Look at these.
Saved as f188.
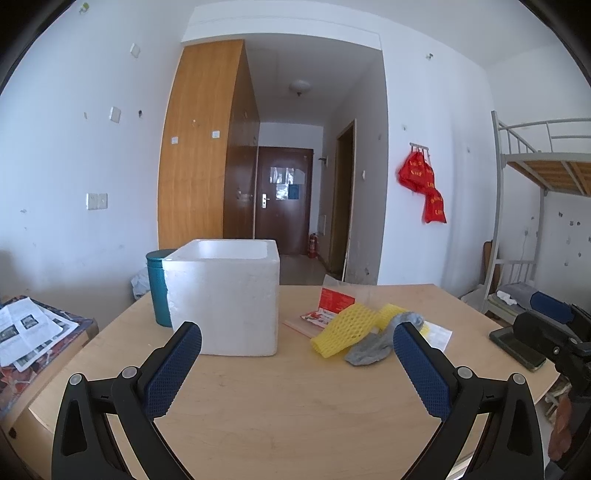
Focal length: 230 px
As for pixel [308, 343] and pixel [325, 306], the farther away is pixel [325, 306].
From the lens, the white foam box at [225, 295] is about 311 mm away.
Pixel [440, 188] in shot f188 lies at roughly 1687 mm from the camera.
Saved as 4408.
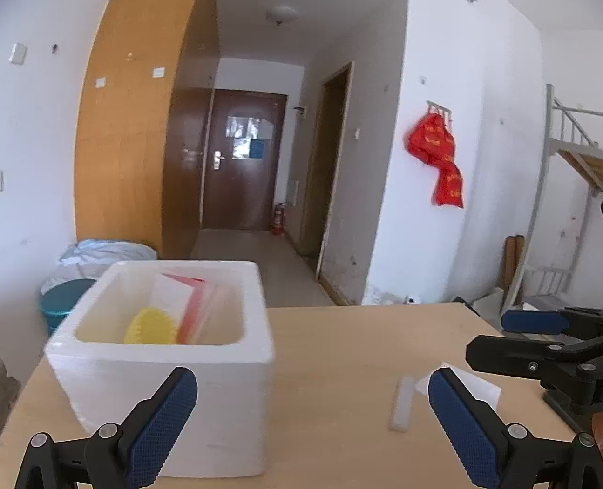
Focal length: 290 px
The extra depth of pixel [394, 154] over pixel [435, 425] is 1309 mm.
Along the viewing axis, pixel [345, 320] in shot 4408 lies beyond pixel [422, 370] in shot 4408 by 138 mm.
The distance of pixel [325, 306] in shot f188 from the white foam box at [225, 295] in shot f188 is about 271 mm.
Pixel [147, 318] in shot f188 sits 415 mm from the camera.
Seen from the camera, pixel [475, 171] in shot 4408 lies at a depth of 1763 mm.
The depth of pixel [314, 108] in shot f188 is 3048 mm.
